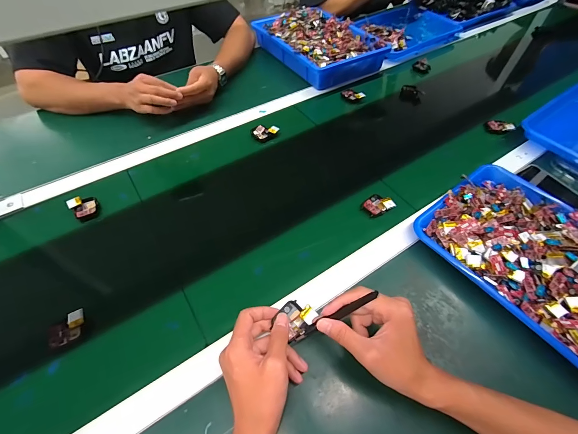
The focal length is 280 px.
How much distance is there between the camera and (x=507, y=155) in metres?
0.592

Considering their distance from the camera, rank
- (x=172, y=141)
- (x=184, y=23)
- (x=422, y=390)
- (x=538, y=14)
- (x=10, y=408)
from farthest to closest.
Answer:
(x=538, y=14), (x=184, y=23), (x=172, y=141), (x=10, y=408), (x=422, y=390)

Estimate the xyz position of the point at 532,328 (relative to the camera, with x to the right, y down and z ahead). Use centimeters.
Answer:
(31.2, 14.3, 36.1)

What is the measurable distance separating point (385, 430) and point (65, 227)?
655 mm

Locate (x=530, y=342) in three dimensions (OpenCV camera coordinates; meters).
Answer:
(0.311, 0.161, 0.363)

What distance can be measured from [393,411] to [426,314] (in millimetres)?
131

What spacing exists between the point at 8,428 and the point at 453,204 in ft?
2.217

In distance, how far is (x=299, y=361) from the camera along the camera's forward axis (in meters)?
0.342

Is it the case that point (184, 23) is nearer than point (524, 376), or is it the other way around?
point (524, 376)

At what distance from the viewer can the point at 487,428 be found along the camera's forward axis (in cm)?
28.3

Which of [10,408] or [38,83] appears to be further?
[38,83]

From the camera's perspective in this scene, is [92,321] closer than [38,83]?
No

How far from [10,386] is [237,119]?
23.02 inches

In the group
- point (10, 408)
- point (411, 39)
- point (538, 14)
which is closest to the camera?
point (10, 408)

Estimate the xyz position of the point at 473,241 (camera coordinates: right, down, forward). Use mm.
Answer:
(280, 37, 426)

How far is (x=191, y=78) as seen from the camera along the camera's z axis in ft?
2.130

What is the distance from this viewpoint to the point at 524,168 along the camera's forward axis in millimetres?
556

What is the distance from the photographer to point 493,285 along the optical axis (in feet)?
1.295

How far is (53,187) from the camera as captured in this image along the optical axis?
0.531 metres

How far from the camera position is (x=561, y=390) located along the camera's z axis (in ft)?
1.127

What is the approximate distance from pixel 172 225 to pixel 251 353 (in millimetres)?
653

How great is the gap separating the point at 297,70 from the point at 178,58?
375 millimetres

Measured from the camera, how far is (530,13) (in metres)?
1.135
